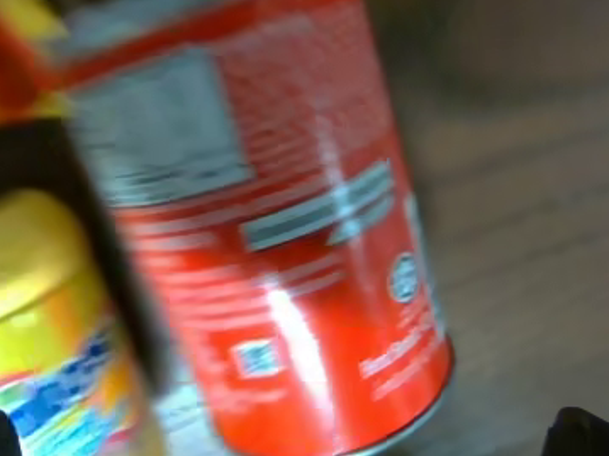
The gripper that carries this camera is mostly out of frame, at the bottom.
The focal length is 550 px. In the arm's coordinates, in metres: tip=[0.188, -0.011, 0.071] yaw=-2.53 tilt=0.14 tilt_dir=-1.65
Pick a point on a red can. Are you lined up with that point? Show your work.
Red can: pixel (279, 221)
Going straight down, the gripper lands at: (264, 383)
Gap right in the picture ~ 0.002 m
Gap up in the picture ~ 0.036 m
Picture right, in the arm's axes = (cos(yaw), sin(yaw)) = (cos(-2.53), sin(-2.53)) = (-0.819, -0.574)
Picture up, in the arm's axes = (-sin(yaw), cos(yaw)) = (0.574, -0.819)
Move = gap right * picture right + gap up * picture up = 0.002 * (-0.819, -0.574) + 0.036 * (0.574, -0.819) = (0.019, -0.031) m
New position = tip + move = (0.188, -0.011) + (0.019, -0.031) = (0.207, -0.042) m
Length of the move = sqrt(0.019**2 + (-0.031)**2) = 0.036 m
Lined up (within 0.02 m)? 0.036 >= 0.02, so no
